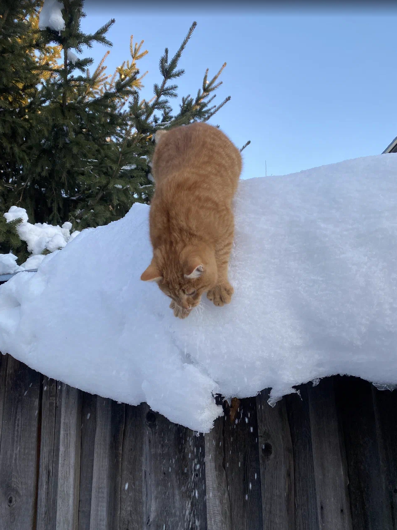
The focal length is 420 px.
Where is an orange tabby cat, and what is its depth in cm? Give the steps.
Location: (193, 215)
Edges: (186, 315), (196, 123)
Apparent size = sqrt((196 - 186)^2 + (315 - 123)^2) = 192 px
Actual size: about 33.0 cm
Distance = focal length * actual size / apparent size = 420 * 33.0 / 192 = 72.2 cm
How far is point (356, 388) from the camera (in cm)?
68.5
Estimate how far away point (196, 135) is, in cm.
89.0
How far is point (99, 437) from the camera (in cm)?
81.2
